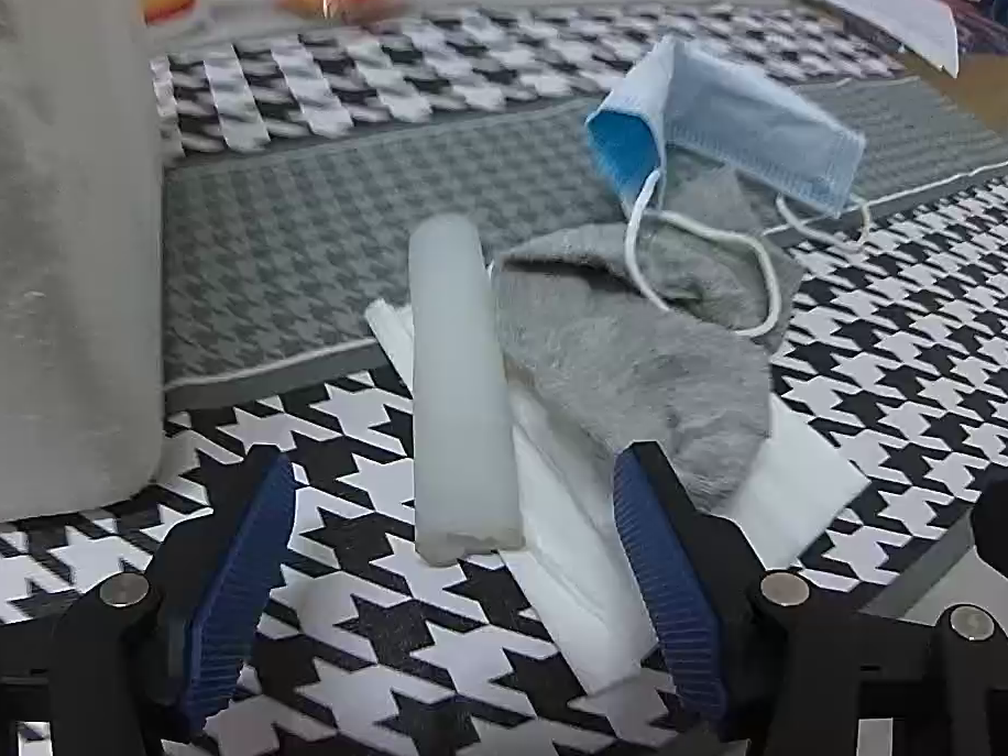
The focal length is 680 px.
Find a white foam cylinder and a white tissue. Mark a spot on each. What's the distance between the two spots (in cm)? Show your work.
White foam cylinder: at (468, 485), depth ≈ 14.0 cm
White tissue: at (571, 570), depth ≈ 13.5 cm
Offset in the image plane ≈ 2.9 cm
Depth offset = 14.0 − 13.5 = 0.5 cm
Total distance = √(offset in the image plane² + depth offset²) = √(2.9² + 0.5²) = 2.9 cm
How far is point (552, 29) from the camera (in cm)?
37.4
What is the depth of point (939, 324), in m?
0.203
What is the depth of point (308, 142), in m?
0.263
